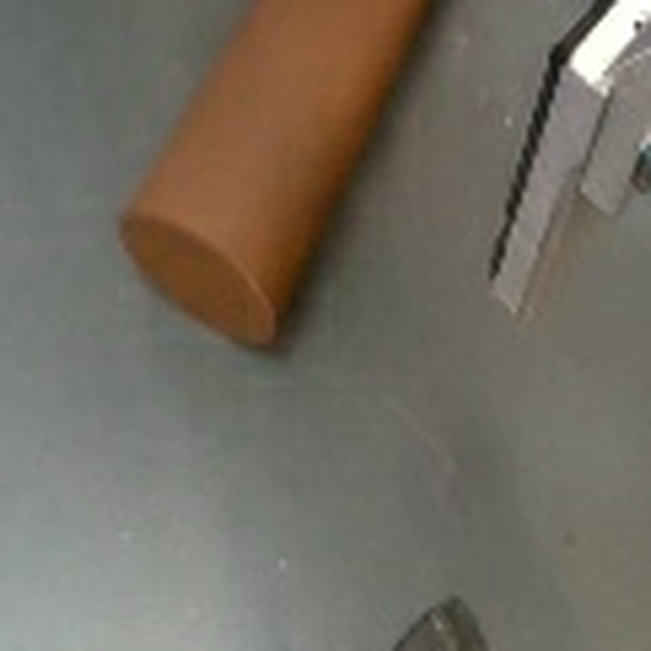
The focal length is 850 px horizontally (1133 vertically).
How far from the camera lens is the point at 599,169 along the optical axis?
11.0 centimetres

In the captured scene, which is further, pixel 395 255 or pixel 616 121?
pixel 395 255

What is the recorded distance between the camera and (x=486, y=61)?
0.647 ft

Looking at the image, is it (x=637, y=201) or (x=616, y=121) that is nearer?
(x=616, y=121)

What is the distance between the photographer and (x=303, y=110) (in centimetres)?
16.0

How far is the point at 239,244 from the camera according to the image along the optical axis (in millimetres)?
147

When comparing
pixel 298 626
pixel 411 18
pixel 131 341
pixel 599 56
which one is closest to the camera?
pixel 599 56

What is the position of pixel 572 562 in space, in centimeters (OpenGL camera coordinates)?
(4.2, -3.0, -14.9)

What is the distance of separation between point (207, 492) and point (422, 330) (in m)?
0.048

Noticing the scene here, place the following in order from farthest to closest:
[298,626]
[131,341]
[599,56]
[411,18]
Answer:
[411,18], [131,341], [298,626], [599,56]

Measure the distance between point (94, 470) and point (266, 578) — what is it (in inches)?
1.37

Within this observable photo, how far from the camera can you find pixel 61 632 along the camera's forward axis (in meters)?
0.141

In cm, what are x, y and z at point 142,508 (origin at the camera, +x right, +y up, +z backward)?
(-3.2, -2.4, -15.0)

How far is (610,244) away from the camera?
0.580ft

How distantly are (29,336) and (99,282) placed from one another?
16mm

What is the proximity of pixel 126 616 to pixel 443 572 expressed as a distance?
5.4cm

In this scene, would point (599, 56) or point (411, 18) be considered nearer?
point (599, 56)

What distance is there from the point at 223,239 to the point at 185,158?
16mm

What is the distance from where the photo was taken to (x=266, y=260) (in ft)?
0.489

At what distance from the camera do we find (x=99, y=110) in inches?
7.39

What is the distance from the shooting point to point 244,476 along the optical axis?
0.504 feet

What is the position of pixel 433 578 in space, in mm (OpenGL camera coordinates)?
(18, -32, -147)
